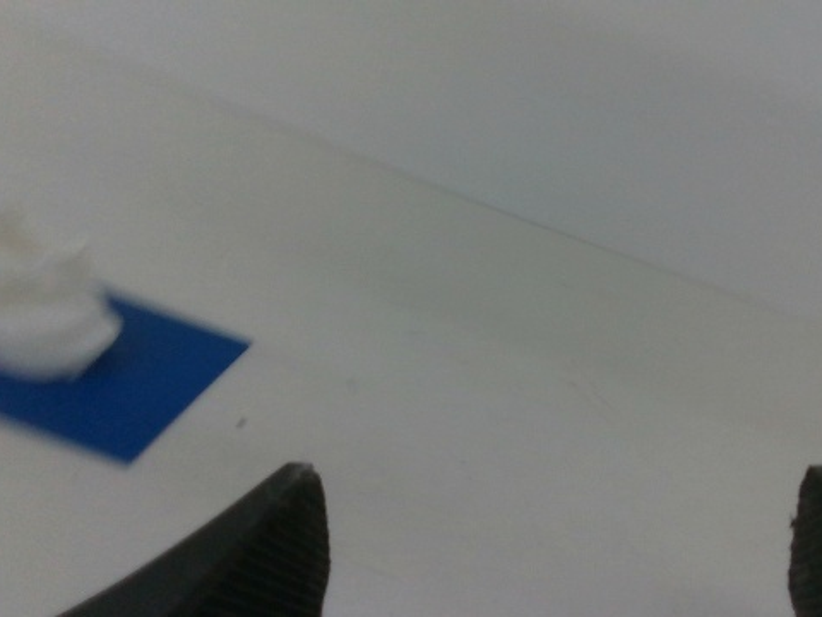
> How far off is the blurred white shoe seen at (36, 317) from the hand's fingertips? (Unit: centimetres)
30.1 centimetres
